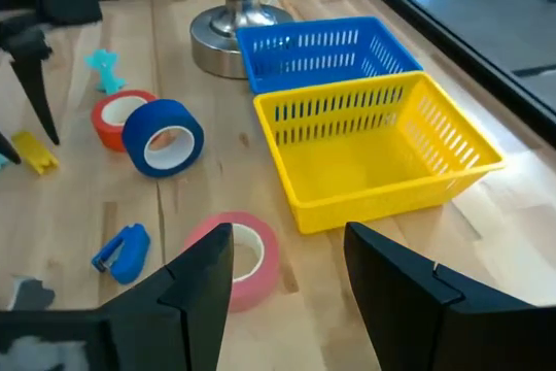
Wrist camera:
The blue tape roll at (162, 114) less wide than 4 cm?
no
